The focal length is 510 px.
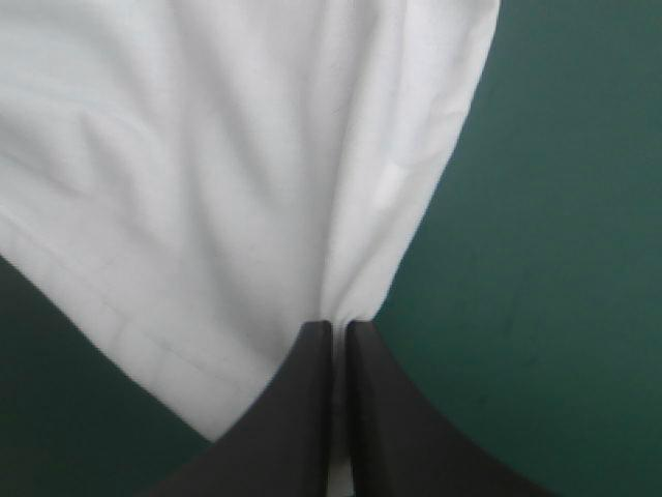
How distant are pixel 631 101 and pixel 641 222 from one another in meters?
0.061

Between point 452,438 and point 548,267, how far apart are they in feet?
0.713

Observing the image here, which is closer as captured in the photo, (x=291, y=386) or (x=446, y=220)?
(x=291, y=386)

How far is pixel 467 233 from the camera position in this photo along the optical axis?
26.7 cm

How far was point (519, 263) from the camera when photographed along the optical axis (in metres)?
0.268

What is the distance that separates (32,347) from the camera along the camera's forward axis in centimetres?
27.9

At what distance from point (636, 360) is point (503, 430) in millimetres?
79

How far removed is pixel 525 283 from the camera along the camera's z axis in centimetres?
26.9

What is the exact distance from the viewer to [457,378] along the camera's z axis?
27.4 cm

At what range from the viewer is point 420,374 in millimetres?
274

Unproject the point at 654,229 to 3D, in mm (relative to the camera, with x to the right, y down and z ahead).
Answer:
(167, 2, 265)

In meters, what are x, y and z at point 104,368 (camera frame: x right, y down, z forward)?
(-0.122, 0.078, 0.279)

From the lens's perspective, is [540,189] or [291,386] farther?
[540,189]

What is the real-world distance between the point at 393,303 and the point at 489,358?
5.9cm

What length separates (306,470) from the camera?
65mm

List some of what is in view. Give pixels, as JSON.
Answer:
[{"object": "T-shirt", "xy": [207, 156]}]

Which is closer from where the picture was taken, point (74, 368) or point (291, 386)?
point (291, 386)

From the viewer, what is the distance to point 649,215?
0.265 metres
